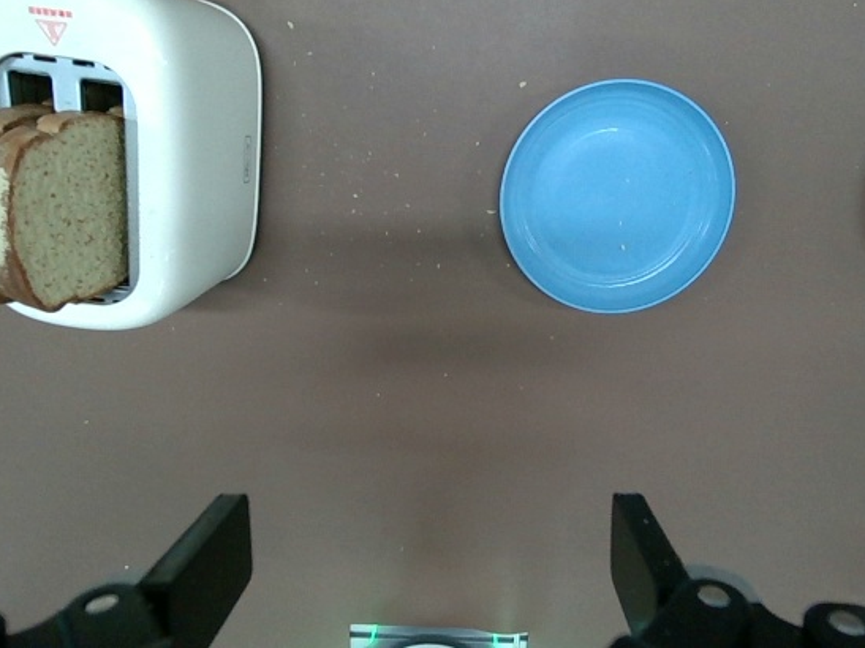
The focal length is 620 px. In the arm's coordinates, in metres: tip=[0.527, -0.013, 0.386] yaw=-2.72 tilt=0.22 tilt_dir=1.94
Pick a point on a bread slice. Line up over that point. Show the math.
Bread slice: at (52, 180)
Where the gripper would land: (464, 212)
Offset right in the image: about -0.218 m
Offset up in the image: about 0.064 m
Image right, in the arm's axes = (cos(yaw), sin(yaw)) = (cos(-2.72), sin(-2.72)) = (-0.912, -0.409)
Image up, in the arm's axes = (-sin(yaw), cos(yaw)) = (0.409, -0.912)
Move = offset right * image right + offset up * image up = -0.218 * (-0.912, -0.409) + 0.064 * (0.409, -0.912) = (0.225, 0.031) m
Goal = tip + move = (0.527, -0.013) + (0.225, 0.031) = (0.752, 0.018) m
Distance to move = sqrt(0.225^2 + 0.031^2) = 0.227 m
Lined up before the move (within 0.02 m)? 0.227 >= 0.02, so no
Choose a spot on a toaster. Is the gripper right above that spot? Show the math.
Toaster: at (84, 38)
Where the gripper would land: (464, 212)
Offset right in the image: about -0.213 m
Offset up in the image: about 0.139 m
Image right, in the arm's axes = (cos(yaw), sin(yaw)) = (cos(-2.72), sin(-2.72)) = (-0.912, -0.409)
Image up, in the arm's axes = (-sin(yaw), cos(yaw)) = (0.409, -0.912)
Move = offset right * image right + offset up * image up = -0.213 * (-0.912, -0.409) + 0.139 * (0.409, -0.912) = (0.251, -0.040) m
Goal = tip + move = (0.527, -0.013) + (0.251, -0.040) = (0.778, -0.053) m
Distance to move = sqrt(0.251^2 + (-0.040)^2) = 0.254 m
Lined up (within 0.02 m)? 0.254 >= 0.02, so no
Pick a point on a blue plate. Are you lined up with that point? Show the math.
Blue plate: at (619, 177)
Where the gripper would land: (464, 212)
Offset right in the image: about 0.134 m
Offset up in the image: about 0.030 m
Image right, in the arm's axes = (cos(yaw), sin(yaw)) = (cos(-2.72), sin(-2.72)) = (-0.912, -0.409)
Image up, in the arm's axes = (-sin(yaw), cos(yaw)) = (0.409, -0.912)
Move = offset right * image right + offset up * image up = 0.134 * (-0.912, -0.409) + 0.030 * (0.409, -0.912) = (-0.110, -0.082) m
Goal = tip + move = (0.527, -0.013) + (-0.110, -0.082) = (0.417, -0.095) m
Distance to move = sqrt((-0.110)^2 + (-0.082)^2) = 0.137 m
Lined up (within 0.02 m)? 0.137 >= 0.02, so no
